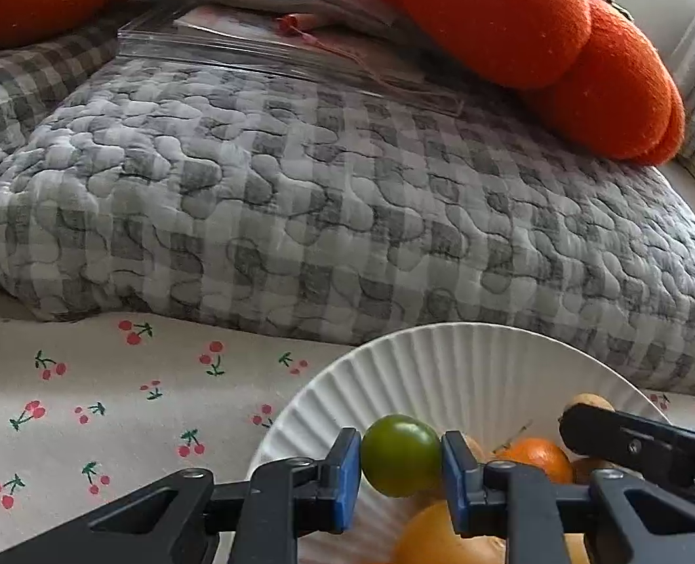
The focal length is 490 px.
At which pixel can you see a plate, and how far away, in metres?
(480, 354), 0.206 metres

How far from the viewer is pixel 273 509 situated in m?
0.08

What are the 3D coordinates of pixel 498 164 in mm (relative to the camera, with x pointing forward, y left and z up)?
(276, -88, 71)

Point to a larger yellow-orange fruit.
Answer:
(448, 544)

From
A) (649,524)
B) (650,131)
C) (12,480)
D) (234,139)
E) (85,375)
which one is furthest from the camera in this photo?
(650,131)

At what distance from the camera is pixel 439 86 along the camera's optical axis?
1.100 feet

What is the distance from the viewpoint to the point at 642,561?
0.05 m

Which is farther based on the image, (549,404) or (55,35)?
(55,35)

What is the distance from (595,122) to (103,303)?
32.1cm

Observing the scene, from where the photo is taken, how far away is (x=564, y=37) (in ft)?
0.84

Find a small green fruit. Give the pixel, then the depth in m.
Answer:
[400, 455], 0.137 m

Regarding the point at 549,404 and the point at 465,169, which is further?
the point at 465,169

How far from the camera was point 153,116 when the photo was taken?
0.23m

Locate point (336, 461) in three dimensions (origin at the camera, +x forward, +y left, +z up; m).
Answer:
(0.112, 0.003, -0.043)

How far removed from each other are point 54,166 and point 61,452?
131 millimetres

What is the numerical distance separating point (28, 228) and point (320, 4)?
0.29 meters

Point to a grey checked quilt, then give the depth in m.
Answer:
(317, 209), 0.224 m

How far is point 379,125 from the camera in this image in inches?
10.73

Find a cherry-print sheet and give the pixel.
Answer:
(54, 406)

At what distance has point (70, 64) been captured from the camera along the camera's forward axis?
0.31 metres

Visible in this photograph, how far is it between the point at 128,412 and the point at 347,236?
12.6 centimetres

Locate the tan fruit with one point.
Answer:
(590,401)

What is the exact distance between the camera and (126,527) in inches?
2.90
